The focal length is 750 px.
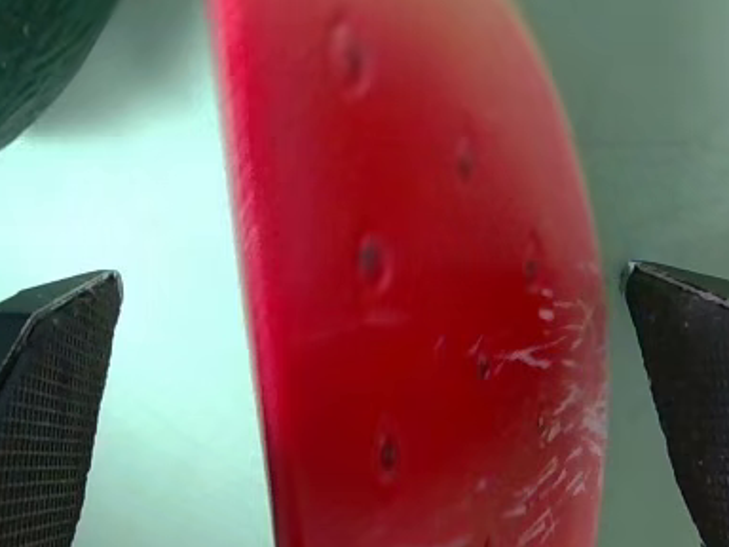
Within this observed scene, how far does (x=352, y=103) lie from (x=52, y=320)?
0.131ft

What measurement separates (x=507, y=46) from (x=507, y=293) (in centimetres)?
2.7

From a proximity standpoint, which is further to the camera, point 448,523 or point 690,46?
point 690,46

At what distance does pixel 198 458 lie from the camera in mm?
132

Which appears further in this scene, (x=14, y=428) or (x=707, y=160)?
(x=707, y=160)

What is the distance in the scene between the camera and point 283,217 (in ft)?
0.201

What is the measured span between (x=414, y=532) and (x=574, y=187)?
0.151 feet

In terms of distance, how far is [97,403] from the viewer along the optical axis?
0.303 ft

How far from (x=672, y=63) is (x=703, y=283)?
3.3 cm

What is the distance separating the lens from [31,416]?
0.071 metres

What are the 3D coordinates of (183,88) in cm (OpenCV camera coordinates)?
(-2.9, -3.0, 11.8)

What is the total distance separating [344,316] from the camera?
66 millimetres

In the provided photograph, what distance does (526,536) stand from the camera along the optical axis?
0.089 m

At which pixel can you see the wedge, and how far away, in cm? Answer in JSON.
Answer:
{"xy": [407, 302], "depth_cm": 7.1}

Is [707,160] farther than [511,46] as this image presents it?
Yes

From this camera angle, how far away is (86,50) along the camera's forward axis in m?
0.108

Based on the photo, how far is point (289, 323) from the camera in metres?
0.063

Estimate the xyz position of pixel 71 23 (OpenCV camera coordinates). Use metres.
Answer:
(-0.042, -0.036, 0.101)
